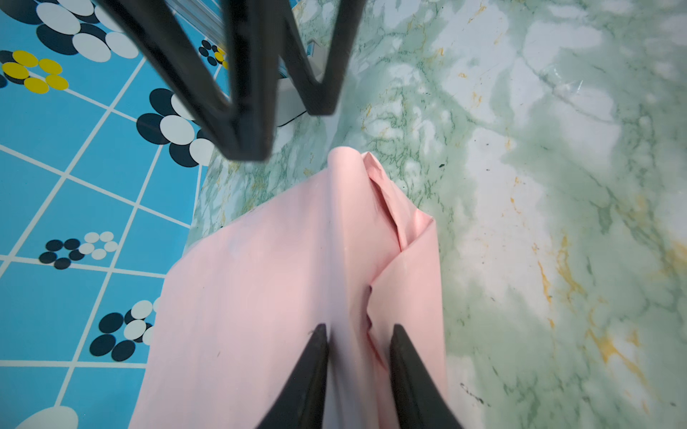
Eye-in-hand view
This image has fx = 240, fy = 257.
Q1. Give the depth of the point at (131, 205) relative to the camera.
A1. about 15.2 in

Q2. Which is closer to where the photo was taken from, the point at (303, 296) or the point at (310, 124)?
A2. the point at (303, 296)

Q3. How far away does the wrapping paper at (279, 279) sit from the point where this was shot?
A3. about 5.1 in

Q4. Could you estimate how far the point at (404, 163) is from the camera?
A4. about 7.7 in

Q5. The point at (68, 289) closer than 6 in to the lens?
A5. no

